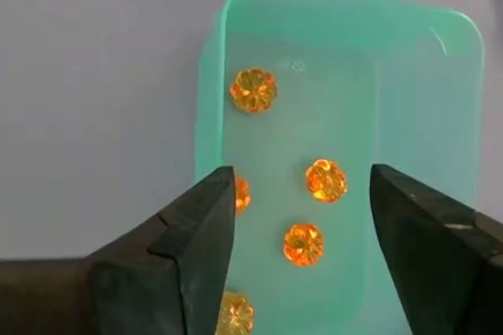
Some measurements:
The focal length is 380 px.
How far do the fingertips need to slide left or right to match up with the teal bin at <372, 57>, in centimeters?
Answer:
Something like 5.2 cm right.
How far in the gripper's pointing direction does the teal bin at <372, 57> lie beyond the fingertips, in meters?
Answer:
Estimated 0.126 m.
